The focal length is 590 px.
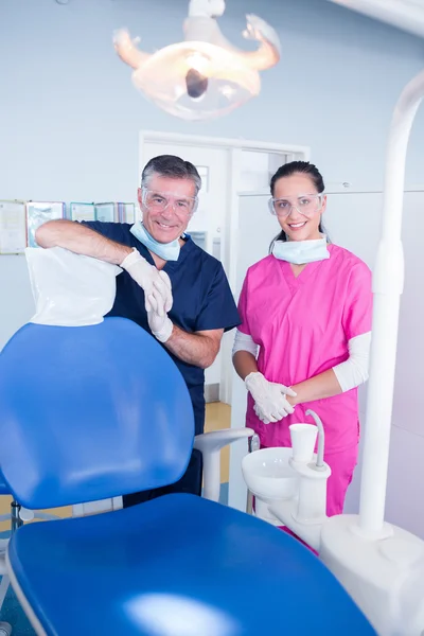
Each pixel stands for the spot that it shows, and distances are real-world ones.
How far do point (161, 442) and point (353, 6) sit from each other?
294 centimetres

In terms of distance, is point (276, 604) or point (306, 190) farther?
point (306, 190)

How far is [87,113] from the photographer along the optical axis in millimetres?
3059

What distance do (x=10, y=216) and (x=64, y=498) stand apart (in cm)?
223

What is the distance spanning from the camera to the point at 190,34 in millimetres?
594

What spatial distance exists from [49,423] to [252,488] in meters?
0.41

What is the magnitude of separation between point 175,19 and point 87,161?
922 mm

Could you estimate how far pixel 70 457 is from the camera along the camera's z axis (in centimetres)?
105

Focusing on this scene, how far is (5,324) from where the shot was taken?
3.00 m

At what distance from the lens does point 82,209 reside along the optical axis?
3.10 m

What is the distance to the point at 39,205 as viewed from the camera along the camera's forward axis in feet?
9.83

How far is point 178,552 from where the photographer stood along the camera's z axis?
856 mm

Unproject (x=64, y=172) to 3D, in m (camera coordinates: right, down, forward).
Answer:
(-0.76, -0.75, 3.04)

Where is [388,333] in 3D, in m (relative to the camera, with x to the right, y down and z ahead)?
(0.20, 0.02, 0.67)

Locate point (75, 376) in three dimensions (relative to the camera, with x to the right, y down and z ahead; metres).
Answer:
(-0.25, 0.11, 1.09)

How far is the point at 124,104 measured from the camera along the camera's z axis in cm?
315

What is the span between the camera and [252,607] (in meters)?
0.70

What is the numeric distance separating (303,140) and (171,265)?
2.70 m

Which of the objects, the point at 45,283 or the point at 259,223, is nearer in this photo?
the point at 45,283

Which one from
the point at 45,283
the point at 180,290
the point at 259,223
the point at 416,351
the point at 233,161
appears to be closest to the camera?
the point at 45,283

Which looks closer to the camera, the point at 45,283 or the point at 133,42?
the point at 133,42

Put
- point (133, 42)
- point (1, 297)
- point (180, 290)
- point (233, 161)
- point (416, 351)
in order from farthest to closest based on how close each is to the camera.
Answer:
point (233, 161)
point (1, 297)
point (416, 351)
point (180, 290)
point (133, 42)

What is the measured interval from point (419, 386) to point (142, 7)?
252 cm
